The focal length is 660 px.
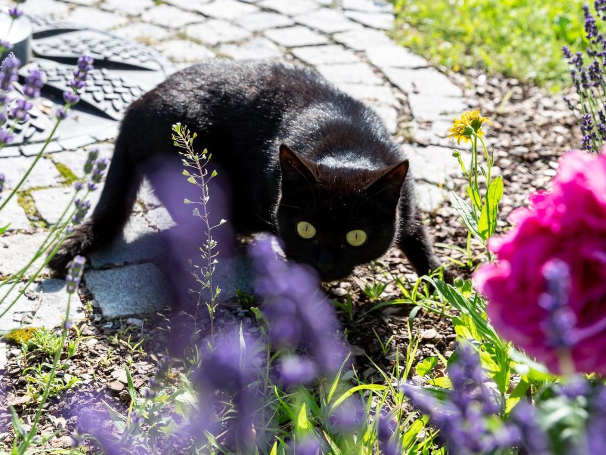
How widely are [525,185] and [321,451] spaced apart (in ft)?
7.69

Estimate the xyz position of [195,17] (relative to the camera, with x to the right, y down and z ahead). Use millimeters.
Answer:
(-838, -1631, 5143)

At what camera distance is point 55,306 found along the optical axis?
8.97 ft

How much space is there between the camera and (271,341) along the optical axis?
2339mm

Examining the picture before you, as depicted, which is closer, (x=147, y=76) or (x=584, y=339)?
(x=584, y=339)

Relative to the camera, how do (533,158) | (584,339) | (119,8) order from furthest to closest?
(119,8) → (533,158) → (584,339)

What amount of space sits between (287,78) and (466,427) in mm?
2621

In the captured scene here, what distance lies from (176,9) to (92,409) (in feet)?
12.5

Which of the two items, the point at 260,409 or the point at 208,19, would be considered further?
the point at 208,19

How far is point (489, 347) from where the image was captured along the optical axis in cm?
200

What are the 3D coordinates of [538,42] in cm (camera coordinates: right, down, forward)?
(185, -145, 512)

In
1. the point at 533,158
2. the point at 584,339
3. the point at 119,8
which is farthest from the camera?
the point at 119,8

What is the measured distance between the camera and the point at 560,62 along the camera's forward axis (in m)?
4.82

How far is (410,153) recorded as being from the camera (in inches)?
155

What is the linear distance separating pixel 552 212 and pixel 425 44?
431 centimetres

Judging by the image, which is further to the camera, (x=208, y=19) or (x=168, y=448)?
(x=208, y=19)

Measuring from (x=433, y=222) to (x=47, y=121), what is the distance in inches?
88.0

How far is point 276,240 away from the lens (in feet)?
11.0

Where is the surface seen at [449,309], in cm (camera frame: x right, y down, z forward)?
(60, 33, 266)

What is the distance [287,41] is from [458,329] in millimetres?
3386

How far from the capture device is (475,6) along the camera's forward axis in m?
5.66

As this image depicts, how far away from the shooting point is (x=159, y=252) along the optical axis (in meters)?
3.20

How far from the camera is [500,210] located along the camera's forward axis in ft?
11.4
